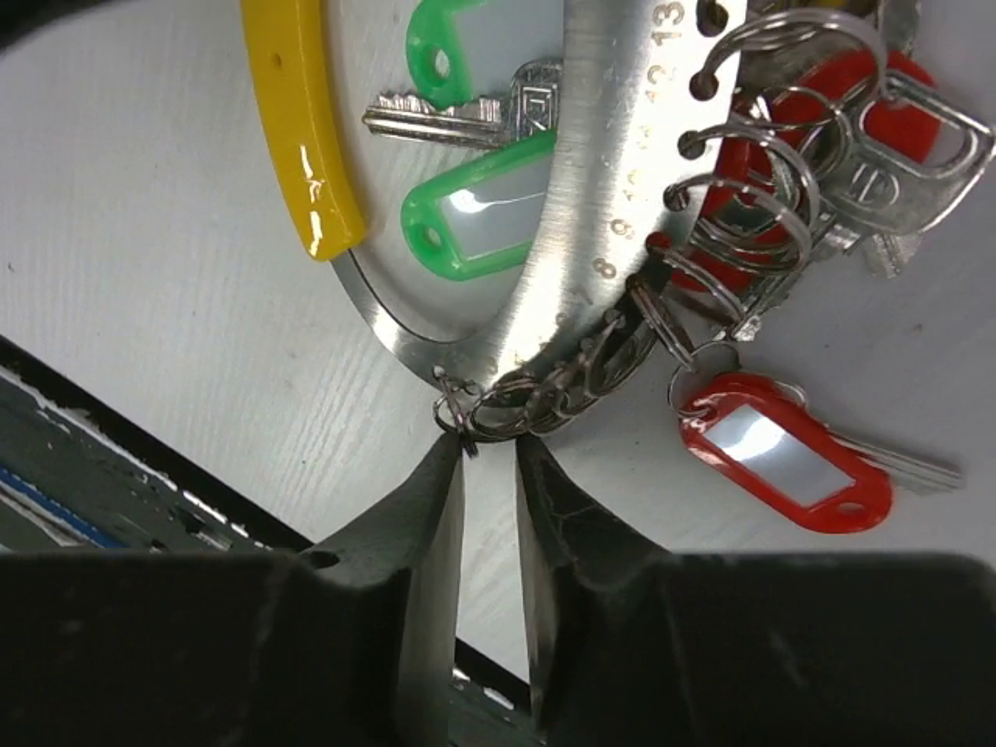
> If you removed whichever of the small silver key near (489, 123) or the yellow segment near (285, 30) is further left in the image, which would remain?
the small silver key
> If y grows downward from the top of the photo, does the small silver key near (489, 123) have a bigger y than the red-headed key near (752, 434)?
no
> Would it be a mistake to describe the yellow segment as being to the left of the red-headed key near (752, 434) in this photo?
no
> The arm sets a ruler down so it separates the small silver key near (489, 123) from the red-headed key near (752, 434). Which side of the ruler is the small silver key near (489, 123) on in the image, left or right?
left
